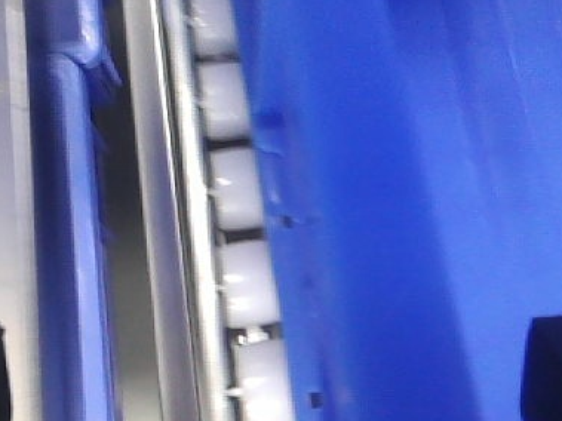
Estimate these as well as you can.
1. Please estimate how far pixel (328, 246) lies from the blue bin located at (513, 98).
Approximately 185mm.
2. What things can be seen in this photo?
Blue plastic bins or panels, a row of white rollers, metal rails, and dark gripper tips at the edges.
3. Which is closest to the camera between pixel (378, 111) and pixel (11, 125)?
Pixel (378, 111).
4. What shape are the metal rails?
Long, thin and straight
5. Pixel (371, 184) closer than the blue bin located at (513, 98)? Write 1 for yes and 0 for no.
1
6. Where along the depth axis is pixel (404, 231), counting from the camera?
Approximately 114mm.
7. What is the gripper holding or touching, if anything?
Nothing that can be seen
